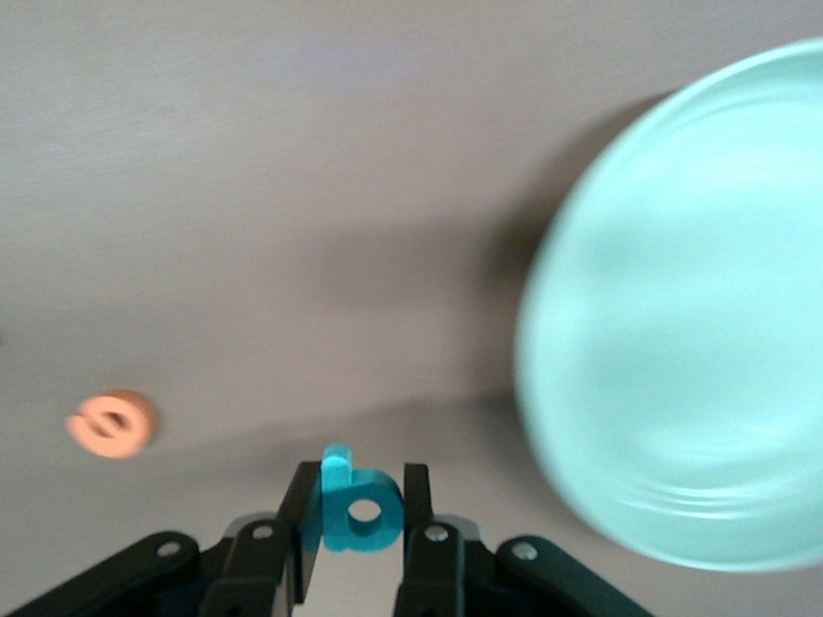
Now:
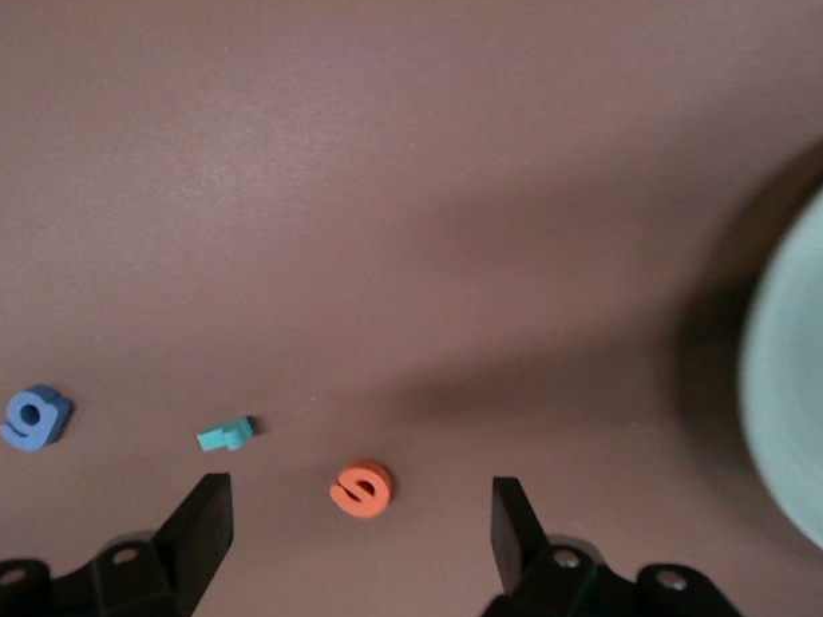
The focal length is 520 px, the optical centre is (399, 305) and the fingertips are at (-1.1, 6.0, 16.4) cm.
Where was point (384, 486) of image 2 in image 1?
[143, 422]
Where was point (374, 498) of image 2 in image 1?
[126, 435]
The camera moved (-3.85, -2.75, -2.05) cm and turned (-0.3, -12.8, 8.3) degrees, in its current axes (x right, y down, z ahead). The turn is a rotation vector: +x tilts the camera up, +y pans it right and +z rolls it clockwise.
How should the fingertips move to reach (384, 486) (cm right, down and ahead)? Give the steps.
In image 1: (143, 422)
Lens distortion: small
Without the rotation = (143, 422) rotated by (0.3, 12.8, -8.3) degrees = (292, 436)
Shift in x = 292 - 384 = -92 px
Pixels from centre = 292 - 399 = -107 px
Depth = (focal length * move right - pixels from centre * move ahead) / shift = (520 * (-3.85) - (-107) * (-2.05)) / (-92) = (-2002 - 219.35) / (-92) = -2221.35 / (-92) = 24.1 cm
Right of the camera = (x - centre x) * depth / focal length = (384 - 399) * 24.1 / 520 = -0.7 cm
Down from the camera = (y - centre y) * depth / focal length = (486 - 305) * 24.1 / 520 = 8.4 cm
Offset = (right, down, depth) - fingertips = (-0.7, 8.4, 24.1) - (-1.1, 6.0, 16.4) = (0.4, 2.4, 7.7) cm
Would the fingertips close on that exact spot? no
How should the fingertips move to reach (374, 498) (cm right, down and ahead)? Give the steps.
In image 1: (126, 435)
Lens distortion: small
Without the rotation = (126, 435) rotated by (0.3, 12.8, -8.3) degrees = (279, 449)
Shift in x = 279 - 374 = -95 px
Pixels from centre = 279 - 399 = -120 px
Depth = (focal length * move right - pixels from centre * move ahead) / shift = (520 * (-3.85) - (-120) * (-2.05)) / (-95) = (-2002 - 246) / (-95) = -2248 / (-95) = 23.7 cm
Right of the camera = (x - centre x) * depth / focal length = (374 - 399) * 23.7 / 520 = -1.1 cm
Down from the camera = (y - centre y) * depth / focal length = (498 - 305) * 23.7 / 520 = 8.8 cm
Offset = (right, down, depth) - fingertips = (-1.1, 8.8, 23.7) - (-1.1, 6.0, 16.4) = (0.0, 2.8, 7.3) cm
Would the fingertips close on that exact spot? no
